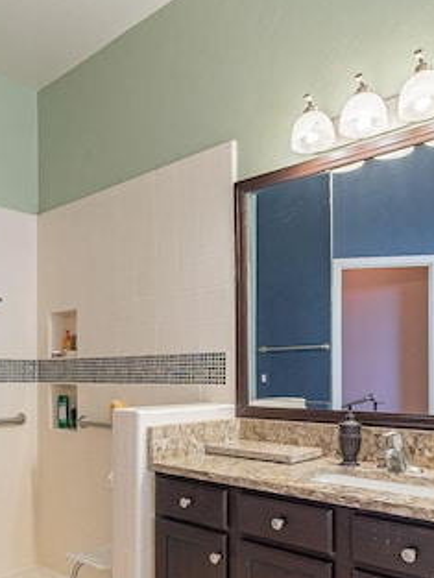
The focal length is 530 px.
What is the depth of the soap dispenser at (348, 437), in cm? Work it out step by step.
Endpoints: (348, 408), (348, 466)
Real size ~ 20.7 cm
Size in pixels = 466 - 408 = 58 px
Distance from the camera = focal length * real size / size in pixels = 530 * 20.7 / 58 = 189.2 cm
